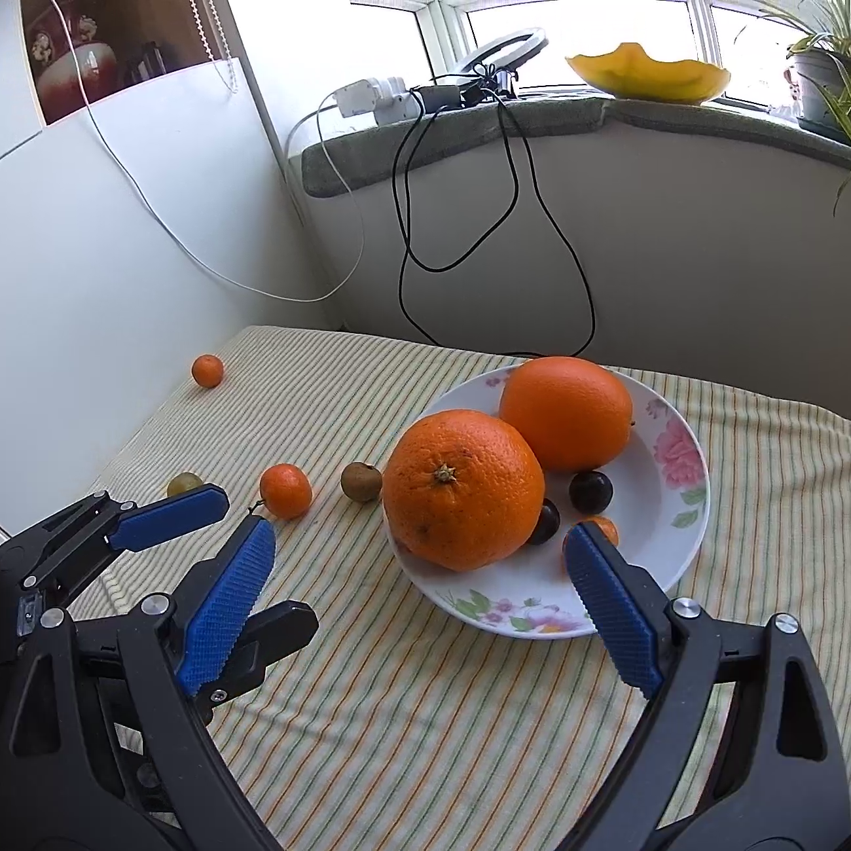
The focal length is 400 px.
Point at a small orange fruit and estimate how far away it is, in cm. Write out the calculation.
Location: (285, 489)
Opposite edges: (273, 466), (298, 516)
Size in pixels = √((298 - 273)² + (516 - 466)²) = 56 px
Physical size ≈ 3.6 cm
Distance from the camera = focal length · physical size / size in pixels = 400 · 3.6 / 56 = 25.7 cm
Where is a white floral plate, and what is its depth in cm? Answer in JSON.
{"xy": [525, 595], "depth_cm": 17.0}
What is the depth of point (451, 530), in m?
0.157
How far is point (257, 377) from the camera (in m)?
0.406
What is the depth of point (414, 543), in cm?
16.8
